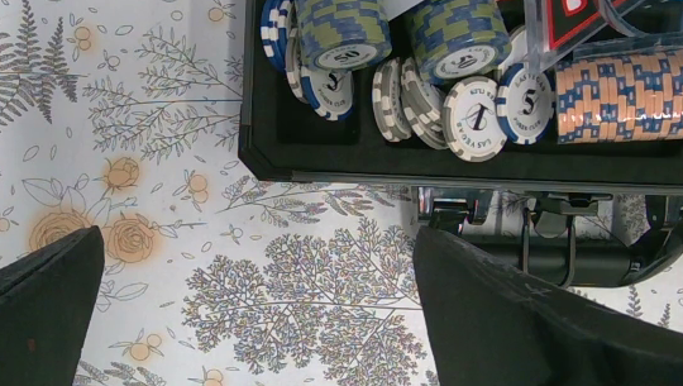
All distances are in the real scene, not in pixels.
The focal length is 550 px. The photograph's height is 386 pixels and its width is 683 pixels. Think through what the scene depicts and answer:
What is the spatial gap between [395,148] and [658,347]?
0.651 feet

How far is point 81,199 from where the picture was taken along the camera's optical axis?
30.1cm

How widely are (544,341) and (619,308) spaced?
0.948ft

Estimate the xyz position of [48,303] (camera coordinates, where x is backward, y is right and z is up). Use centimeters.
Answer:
(-10.4, -6.0, -2.3)

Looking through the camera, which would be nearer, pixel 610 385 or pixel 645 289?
pixel 610 385

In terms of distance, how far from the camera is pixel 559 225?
302mm

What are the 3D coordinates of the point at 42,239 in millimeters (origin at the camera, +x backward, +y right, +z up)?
(-301, -176, -28)

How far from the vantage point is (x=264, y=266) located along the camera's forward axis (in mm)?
316

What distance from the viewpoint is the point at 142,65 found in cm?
29.9

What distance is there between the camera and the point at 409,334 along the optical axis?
329 millimetres

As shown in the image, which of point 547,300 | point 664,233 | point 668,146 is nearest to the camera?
point 547,300

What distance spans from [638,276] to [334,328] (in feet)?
0.555

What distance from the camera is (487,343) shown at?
10.8 centimetres

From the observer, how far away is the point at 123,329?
31.0cm

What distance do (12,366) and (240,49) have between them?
24.3cm

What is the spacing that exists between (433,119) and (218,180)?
5.02 inches

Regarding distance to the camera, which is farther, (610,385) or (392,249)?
(392,249)

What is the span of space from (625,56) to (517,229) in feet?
0.367

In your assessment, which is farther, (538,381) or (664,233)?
(664,233)

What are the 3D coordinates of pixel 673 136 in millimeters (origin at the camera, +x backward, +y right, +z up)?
(-260, 146, 26)

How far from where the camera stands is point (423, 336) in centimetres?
33.0

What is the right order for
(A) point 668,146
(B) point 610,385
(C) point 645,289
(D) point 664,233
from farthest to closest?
(C) point 645,289
(D) point 664,233
(A) point 668,146
(B) point 610,385

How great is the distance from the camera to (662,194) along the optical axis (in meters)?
0.281
